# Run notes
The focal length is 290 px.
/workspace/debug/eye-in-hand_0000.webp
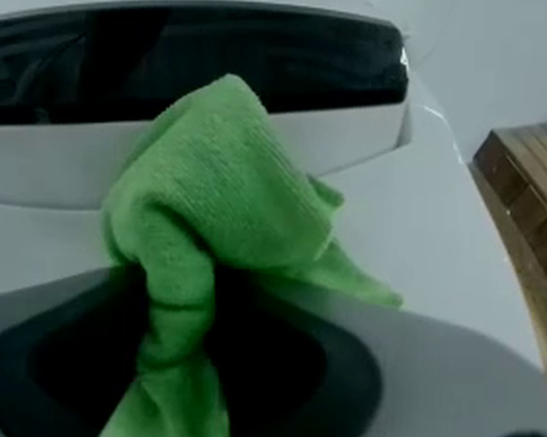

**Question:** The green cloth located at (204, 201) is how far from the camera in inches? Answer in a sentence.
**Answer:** I'd estimate 3.4 in.

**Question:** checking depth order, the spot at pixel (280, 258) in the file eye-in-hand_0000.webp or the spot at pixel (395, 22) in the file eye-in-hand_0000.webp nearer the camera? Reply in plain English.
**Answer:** Going with the spot at pixel (280, 258) in the file eye-in-hand_0000.webp.

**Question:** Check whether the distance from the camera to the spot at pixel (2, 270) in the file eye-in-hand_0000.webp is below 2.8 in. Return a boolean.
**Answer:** false

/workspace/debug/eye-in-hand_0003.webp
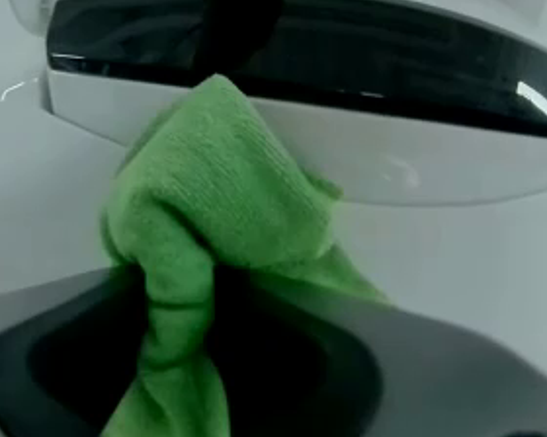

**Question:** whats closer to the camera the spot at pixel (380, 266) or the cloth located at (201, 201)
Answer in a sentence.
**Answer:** The cloth located at (201, 201) is closer to the camera.

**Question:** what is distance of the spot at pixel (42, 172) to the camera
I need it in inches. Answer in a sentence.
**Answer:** It's roughly 3.9 in from the lens.

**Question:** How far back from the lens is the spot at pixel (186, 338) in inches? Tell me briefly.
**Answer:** Close to 3.8 in.

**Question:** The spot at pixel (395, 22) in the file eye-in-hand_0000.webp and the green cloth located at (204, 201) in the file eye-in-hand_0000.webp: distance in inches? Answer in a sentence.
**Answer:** It comes to 5.9 in.

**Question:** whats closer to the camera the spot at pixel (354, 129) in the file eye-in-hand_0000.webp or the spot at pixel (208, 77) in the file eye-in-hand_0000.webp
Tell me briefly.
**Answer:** the spot at pixel (208, 77) in the file eye-in-hand_0000.webp

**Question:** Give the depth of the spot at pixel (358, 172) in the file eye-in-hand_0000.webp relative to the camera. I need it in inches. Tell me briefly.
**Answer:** Around 5.3 in.

